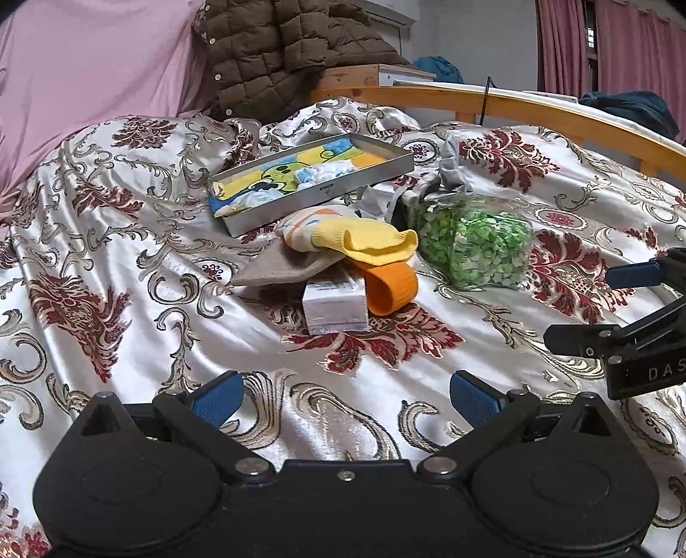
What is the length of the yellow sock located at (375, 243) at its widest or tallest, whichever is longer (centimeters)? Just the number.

9.5

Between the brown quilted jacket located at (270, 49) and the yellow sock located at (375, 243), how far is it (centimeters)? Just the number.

87.9

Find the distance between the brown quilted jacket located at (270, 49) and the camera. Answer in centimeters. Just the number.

74.0

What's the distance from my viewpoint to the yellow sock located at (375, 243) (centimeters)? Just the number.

28.2

